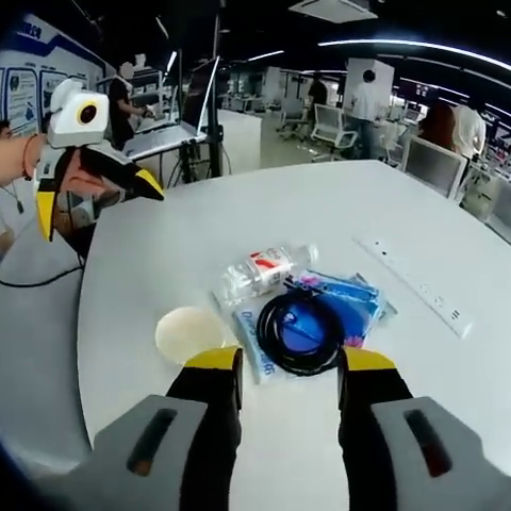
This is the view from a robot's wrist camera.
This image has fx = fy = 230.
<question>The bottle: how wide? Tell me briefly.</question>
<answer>Probably around 5.7 centimetres.</answer>
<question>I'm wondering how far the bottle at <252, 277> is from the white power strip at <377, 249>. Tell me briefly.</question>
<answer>Best guess: 27.6 centimetres.</answer>
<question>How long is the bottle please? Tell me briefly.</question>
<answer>16.8 centimetres, roughly.</answer>
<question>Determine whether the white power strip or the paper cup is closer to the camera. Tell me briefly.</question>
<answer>That would be the paper cup.</answer>
